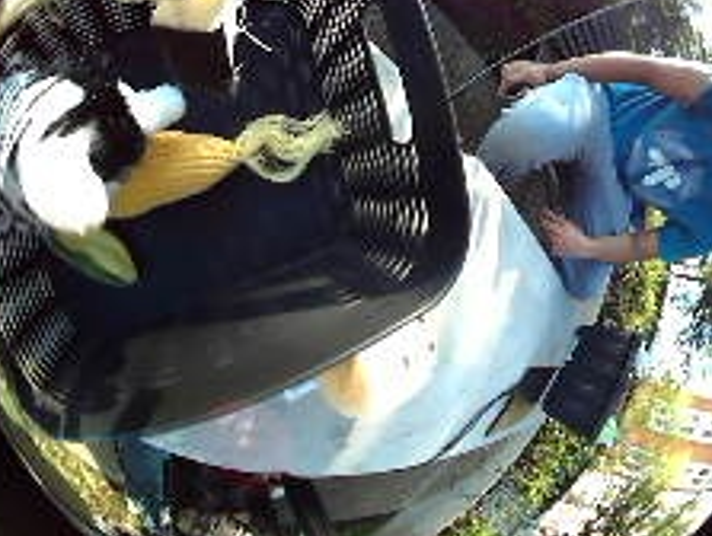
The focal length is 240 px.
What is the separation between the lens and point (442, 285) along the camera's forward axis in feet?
0.45

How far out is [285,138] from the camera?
0.18 meters

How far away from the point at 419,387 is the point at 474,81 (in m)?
0.99

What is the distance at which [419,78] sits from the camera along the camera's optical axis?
10.7cm

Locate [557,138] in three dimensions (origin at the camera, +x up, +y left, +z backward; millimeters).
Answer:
(224, -384, -311)

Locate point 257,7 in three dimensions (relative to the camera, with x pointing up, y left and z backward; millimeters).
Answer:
(247, 112, -138)

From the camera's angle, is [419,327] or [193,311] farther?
[419,327]

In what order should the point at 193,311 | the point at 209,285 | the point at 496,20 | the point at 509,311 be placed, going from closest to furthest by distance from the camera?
the point at 193,311 < the point at 209,285 < the point at 509,311 < the point at 496,20

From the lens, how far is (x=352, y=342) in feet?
0.39

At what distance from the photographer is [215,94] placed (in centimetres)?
16.1

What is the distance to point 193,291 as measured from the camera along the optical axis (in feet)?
0.67

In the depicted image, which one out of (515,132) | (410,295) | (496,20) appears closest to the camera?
(410,295)

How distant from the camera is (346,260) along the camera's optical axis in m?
0.21

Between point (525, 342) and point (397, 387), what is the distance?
20.62 inches

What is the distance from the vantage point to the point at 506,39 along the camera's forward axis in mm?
695

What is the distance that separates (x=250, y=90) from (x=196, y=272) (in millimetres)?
174

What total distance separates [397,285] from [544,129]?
44.1 centimetres

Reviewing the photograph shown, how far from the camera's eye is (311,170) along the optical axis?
0.716 ft

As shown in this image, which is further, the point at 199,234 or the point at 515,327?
the point at 515,327

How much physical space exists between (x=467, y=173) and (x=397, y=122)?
0.14 metres

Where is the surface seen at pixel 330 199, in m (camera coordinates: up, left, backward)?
(0.067, 0.027, -0.234)

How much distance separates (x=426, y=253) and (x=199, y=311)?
0.19 meters

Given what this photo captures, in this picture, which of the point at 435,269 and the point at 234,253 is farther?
the point at 234,253
